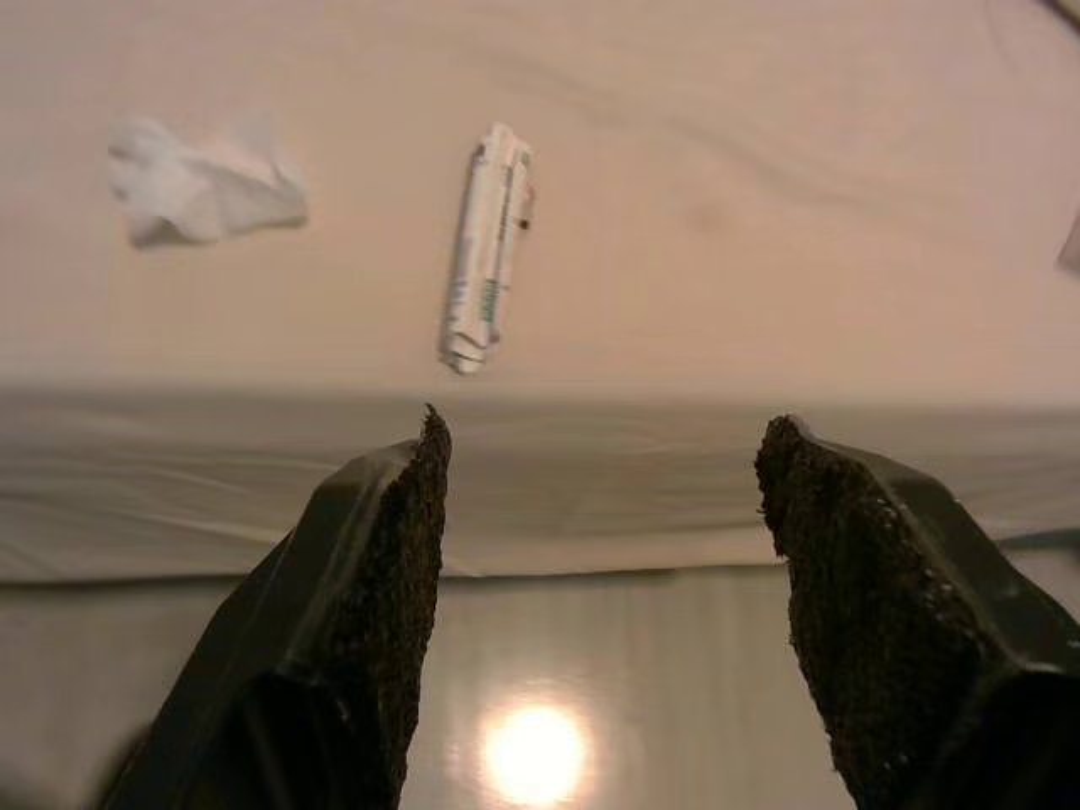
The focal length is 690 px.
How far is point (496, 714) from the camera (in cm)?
66.4
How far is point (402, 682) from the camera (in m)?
0.080
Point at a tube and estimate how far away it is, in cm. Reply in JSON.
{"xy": [486, 245], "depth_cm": 35.8}
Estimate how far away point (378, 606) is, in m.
0.071
